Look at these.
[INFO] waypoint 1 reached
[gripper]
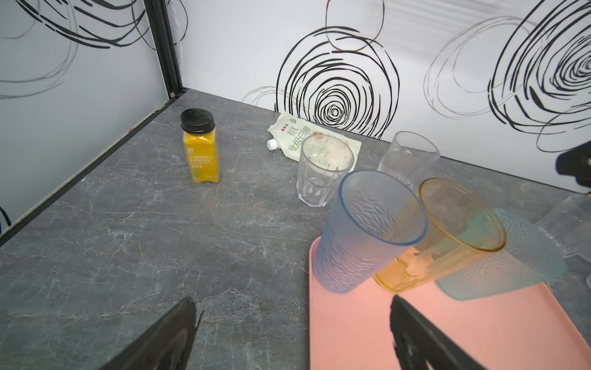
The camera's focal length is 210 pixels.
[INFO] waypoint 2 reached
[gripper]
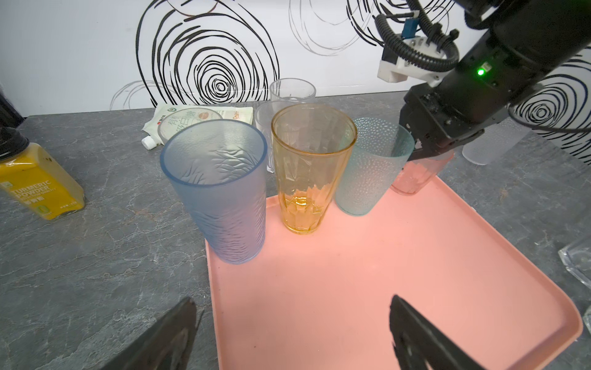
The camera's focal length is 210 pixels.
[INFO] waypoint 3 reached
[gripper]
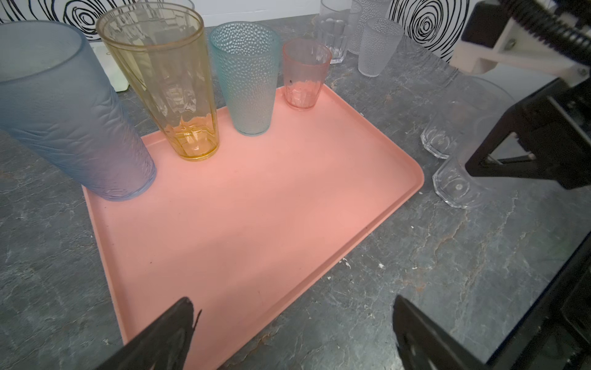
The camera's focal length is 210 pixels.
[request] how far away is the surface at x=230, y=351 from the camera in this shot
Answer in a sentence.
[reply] I'd estimate 17.9 centimeters.
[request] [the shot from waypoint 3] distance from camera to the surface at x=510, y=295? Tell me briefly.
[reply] 23.5 centimeters, roughly.
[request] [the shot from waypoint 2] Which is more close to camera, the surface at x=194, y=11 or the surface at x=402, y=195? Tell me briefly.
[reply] The surface at x=402, y=195, I think.
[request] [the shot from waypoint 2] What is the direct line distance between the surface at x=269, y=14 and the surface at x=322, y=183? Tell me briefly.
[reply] roughly 44.0 centimeters
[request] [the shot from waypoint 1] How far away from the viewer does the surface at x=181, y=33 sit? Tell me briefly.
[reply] About 50.5 centimeters from the camera.
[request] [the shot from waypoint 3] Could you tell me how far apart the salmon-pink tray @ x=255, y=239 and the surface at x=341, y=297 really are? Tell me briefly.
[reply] Estimated: 10.7 centimeters.
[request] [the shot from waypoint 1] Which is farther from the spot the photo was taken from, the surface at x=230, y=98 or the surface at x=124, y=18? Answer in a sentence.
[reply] The surface at x=230, y=98 is further away.
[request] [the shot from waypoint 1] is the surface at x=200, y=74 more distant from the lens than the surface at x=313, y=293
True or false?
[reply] True.
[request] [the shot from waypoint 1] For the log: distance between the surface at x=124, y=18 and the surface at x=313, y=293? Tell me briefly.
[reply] 57.4 centimeters or so.
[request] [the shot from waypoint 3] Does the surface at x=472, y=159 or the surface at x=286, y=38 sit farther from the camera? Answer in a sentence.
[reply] The surface at x=286, y=38 is more distant.
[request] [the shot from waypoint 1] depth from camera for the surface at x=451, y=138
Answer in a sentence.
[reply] Its depth is about 55.4 centimeters.
